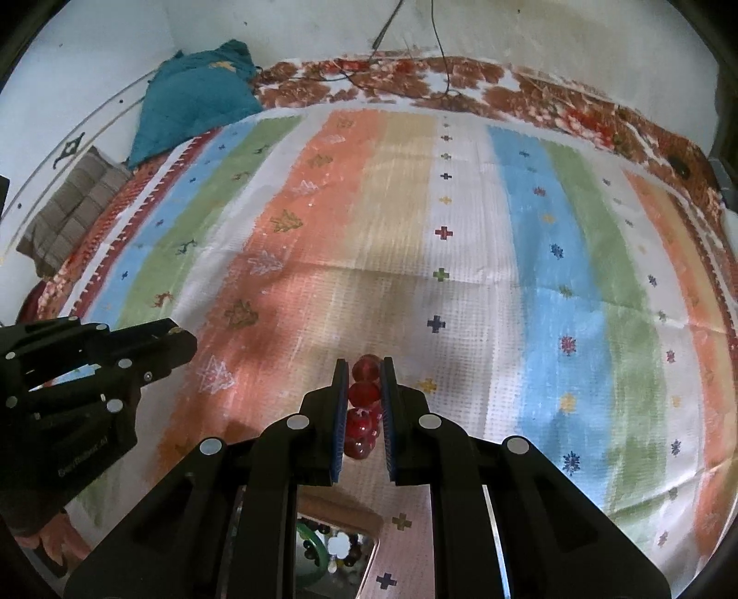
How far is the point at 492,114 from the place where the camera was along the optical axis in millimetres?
472

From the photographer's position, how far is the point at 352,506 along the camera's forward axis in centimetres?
17.6

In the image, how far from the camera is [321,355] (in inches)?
9.59

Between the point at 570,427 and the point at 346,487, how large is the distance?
0.648 ft

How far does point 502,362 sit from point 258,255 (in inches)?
10.92

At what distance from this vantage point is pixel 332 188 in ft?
1.177

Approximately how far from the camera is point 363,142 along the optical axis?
0.415 m

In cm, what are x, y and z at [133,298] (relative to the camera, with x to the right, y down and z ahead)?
(-32.9, -0.4, 29.6)

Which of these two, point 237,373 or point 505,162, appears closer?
point 237,373

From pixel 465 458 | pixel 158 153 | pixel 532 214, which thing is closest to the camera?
pixel 465 458

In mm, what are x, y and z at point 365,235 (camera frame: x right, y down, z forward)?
(-4, -74, 311)

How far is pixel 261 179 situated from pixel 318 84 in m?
0.436

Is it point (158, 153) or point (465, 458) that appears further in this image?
point (158, 153)

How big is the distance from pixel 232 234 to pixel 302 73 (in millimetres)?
664

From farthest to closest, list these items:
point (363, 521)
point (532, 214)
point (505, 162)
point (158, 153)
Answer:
point (158, 153) → point (505, 162) → point (532, 214) → point (363, 521)

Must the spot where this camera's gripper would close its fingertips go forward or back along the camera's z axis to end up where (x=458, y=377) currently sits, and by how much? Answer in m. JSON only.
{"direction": "forward", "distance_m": 0.092}

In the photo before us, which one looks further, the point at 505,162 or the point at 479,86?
the point at 479,86

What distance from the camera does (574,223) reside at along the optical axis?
301 millimetres

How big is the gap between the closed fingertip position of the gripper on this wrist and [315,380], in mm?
116

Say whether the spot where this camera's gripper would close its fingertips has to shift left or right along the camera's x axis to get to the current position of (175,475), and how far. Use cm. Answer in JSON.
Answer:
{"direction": "left", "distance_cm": 5.0}

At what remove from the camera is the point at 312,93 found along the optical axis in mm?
569

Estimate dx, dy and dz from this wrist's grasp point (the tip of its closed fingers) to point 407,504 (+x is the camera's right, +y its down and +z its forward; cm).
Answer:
(2.8, 11.4, 4.0)

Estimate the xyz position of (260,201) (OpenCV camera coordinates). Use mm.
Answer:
(-150, -140, 359)

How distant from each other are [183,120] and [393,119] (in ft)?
1.734

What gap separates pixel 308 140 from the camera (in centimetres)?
43.5

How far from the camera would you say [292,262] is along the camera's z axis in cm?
29.9

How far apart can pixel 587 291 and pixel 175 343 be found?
0.366 meters
